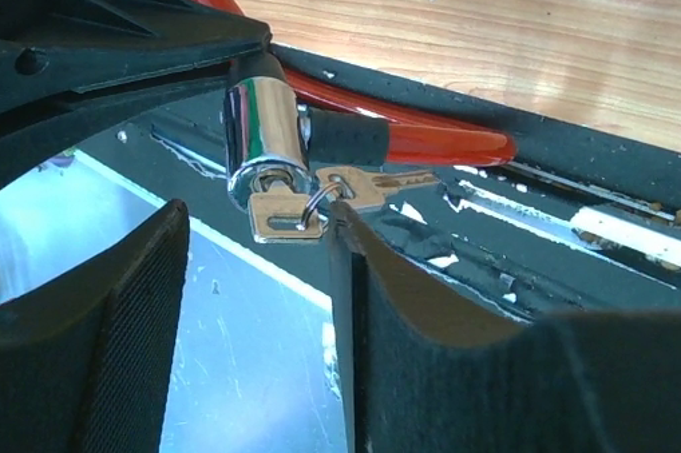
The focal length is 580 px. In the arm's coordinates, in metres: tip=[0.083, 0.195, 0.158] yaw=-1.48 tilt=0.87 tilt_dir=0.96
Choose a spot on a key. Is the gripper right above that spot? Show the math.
Key: pixel (368, 186)
Going straight down, the gripper lands at: (292, 201)
Error right in the image ≈ 0.012 m
Error up in the image ≈ 0.003 m
Image right, in the arm's axes = (cos(yaw), sin(yaw)) = (cos(-1.48), sin(-1.48)) = (0.091, -0.996)
Image up, in the arm's axes = (-sin(yaw), cos(yaw)) = (0.996, 0.091)
Move = error right × image right + error up × image up = 0.012 × (0.091, -0.996) + 0.003 × (0.996, 0.091) = (0.004, -0.012) m
Goal = tip + move = (0.083, 0.195) + (0.004, -0.012) = (0.087, 0.183) m
Length of the move = √(0.004² + (-0.012)²) = 0.013 m
Lined up (within 0.02 m)? 0.013 < 0.02, so yes
